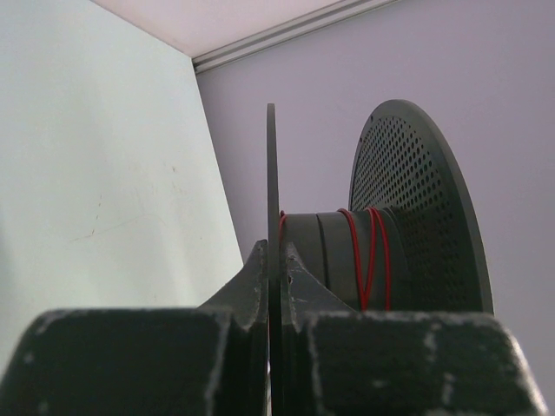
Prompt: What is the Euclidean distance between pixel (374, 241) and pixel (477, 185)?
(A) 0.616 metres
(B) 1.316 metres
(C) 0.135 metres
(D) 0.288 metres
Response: A

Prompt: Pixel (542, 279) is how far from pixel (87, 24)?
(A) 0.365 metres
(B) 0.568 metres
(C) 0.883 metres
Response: C

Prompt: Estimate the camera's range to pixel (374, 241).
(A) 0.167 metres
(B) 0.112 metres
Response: A

